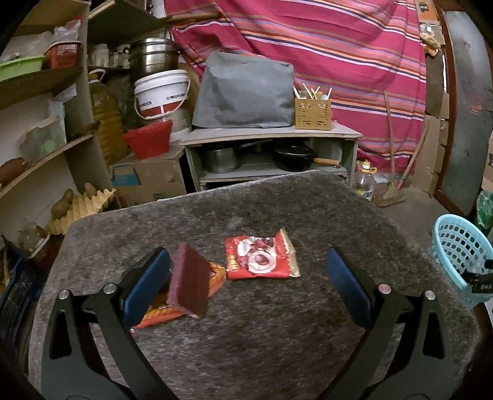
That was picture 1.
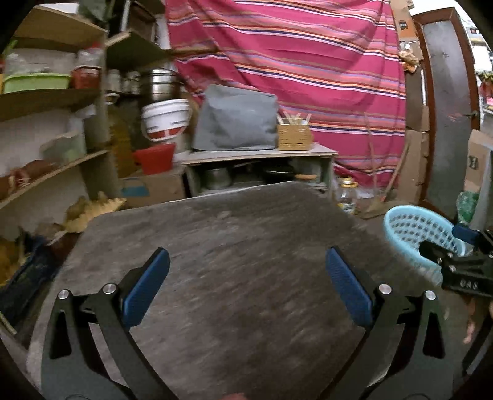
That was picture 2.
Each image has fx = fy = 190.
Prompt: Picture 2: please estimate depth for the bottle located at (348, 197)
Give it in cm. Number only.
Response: 115.9

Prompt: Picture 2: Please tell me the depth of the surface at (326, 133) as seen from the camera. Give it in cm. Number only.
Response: 121.5

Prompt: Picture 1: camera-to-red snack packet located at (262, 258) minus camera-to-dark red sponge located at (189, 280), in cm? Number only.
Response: 4.9

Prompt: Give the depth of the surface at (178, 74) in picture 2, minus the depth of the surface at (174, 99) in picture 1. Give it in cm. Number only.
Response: 15.2

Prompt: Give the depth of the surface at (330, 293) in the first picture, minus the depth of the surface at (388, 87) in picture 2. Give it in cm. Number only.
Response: -84.1

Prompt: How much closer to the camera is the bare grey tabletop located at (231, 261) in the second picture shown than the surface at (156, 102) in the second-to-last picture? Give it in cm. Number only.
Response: 44.2

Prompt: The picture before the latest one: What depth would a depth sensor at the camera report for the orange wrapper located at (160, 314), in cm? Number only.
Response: 17.9

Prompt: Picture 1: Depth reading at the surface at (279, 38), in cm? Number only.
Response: 76.9

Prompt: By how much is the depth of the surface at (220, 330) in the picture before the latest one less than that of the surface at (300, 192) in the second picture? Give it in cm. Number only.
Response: 37.5

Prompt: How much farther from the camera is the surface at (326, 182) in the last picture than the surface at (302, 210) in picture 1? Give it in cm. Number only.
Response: 61.0

